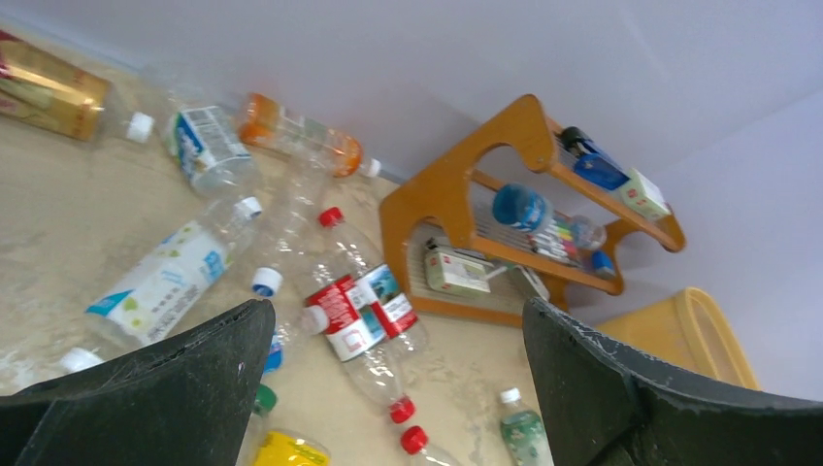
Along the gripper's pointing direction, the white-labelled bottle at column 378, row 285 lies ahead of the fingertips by 23 cm.
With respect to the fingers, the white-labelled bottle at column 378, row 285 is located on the left.
